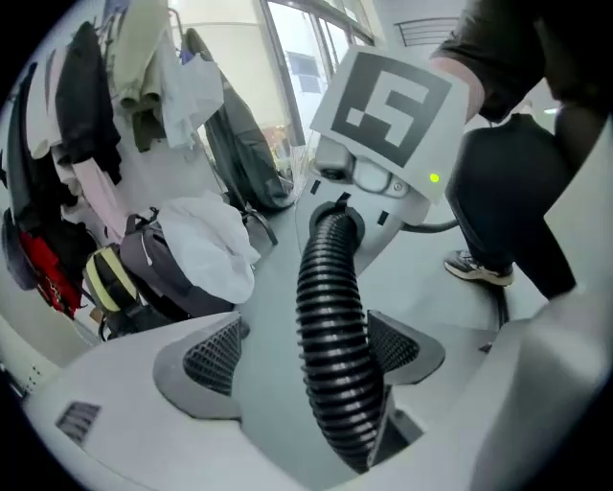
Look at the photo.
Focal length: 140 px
The estimated depth of the spot at pixel <389, 291> from the camera is 43.5 cm.
The actual distance between the spot at pixel <394, 163> and the spot at pixel <375, 199> is close to 3.8 cm.
Seen from the camera, the spot at pixel <268, 195> lies further off than the spot at pixel <261, 359> by about 51.6 cm.
Looking at the spot at pixel <394, 163> and the spot at pixel <375, 199>, what sits nearer the lens is the spot at pixel <394, 163>.
The distance from the camera to the spot at pixel <397, 135> is 7.4 cm.
Looking through the camera, the spot at pixel <288, 339> is about 38.3 cm away.
